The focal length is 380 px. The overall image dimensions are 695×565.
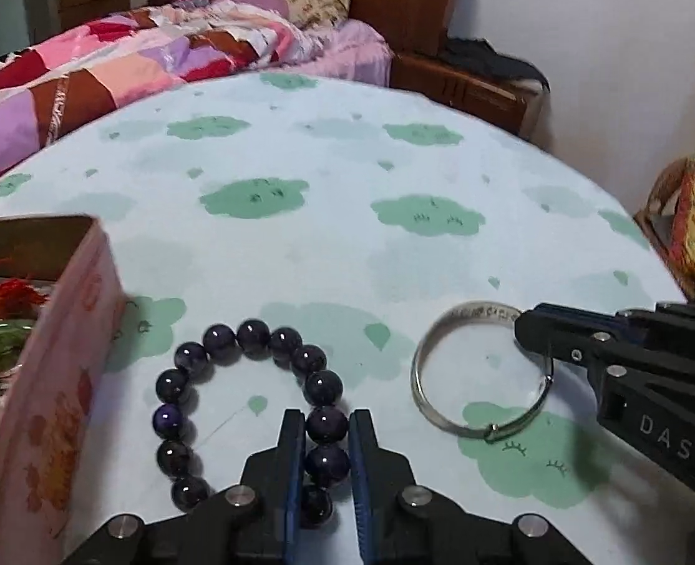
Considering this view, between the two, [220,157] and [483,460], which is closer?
[483,460]

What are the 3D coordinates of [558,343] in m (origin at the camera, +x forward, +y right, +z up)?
(0.136, 0.085, -0.022)

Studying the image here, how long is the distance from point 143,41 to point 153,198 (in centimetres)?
94.7

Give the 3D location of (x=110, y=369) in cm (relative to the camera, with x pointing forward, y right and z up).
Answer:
(13.1, -9.6, -3.3)

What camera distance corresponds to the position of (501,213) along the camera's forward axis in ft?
0.774

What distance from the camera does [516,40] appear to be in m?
1.228

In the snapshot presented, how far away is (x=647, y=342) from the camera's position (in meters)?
0.121

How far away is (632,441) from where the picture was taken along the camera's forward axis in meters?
0.082

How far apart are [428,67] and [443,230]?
1.253 metres

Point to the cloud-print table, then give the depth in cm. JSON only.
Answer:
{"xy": [320, 217], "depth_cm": 21.1}

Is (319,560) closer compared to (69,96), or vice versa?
(319,560)

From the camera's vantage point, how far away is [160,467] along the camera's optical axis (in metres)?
0.104

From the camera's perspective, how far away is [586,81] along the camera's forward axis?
1.156 m

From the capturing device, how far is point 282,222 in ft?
0.672

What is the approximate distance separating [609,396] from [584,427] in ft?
0.176

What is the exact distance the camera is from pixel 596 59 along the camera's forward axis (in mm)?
1074

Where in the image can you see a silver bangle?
(457, 367)

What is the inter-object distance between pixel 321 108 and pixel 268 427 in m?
0.285

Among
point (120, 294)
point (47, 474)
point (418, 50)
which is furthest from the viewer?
point (418, 50)

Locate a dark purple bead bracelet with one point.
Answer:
(220, 367)
